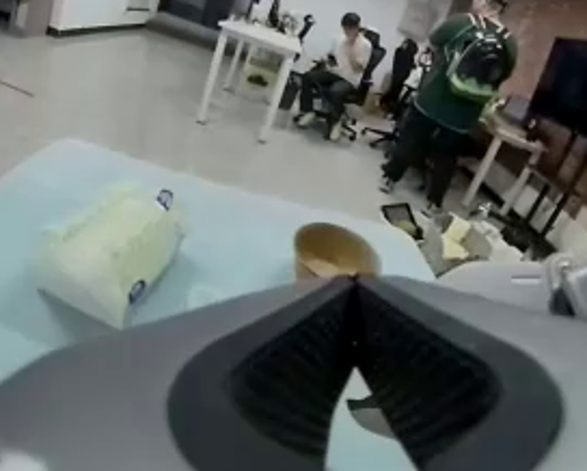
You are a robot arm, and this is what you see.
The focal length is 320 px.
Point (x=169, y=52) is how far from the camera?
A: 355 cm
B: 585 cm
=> A
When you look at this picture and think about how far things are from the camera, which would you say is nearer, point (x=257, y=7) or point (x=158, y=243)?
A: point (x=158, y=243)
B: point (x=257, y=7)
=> A
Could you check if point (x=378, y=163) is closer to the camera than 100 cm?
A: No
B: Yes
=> A
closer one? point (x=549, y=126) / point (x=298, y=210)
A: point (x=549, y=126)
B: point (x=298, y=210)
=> B
